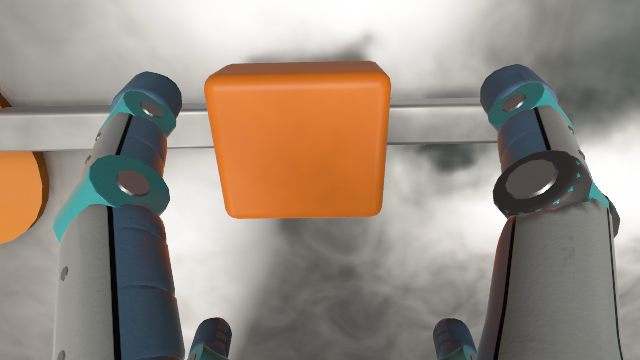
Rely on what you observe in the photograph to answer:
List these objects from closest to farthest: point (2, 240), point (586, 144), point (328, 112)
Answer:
point (328, 112) < point (586, 144) < point (2, 240)

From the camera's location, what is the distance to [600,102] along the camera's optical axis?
9.53 inches

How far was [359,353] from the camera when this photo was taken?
375 millimetres

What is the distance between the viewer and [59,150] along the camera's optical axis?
243 mm

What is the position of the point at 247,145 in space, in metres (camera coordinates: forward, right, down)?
(0.185, -0.040, -0.019)

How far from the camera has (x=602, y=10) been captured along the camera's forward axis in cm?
21.5

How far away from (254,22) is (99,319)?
215mm

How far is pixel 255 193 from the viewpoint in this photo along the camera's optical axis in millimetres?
199

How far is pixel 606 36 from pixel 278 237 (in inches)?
11.14

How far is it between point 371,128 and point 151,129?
124 mm

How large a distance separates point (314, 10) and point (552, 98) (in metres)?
0.18

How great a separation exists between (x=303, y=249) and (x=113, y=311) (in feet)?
0.87

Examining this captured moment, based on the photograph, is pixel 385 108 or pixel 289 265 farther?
pixel 289 265

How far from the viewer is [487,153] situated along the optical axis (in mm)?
261

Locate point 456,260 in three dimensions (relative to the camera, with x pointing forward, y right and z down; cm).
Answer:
(31.1, 12.8, 7.5)

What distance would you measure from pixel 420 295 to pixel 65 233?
1.080 ft

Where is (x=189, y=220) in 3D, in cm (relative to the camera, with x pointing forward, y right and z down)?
(29.3, -11.5, 3.6)

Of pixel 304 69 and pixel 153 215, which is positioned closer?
pixel 153 215

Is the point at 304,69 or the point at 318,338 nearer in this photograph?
the point at 304,69

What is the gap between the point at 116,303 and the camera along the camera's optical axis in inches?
1.81

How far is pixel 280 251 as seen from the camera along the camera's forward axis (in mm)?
308

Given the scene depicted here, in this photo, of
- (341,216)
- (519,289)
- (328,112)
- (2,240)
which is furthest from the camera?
(2,240)

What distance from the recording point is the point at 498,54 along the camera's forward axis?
228mm
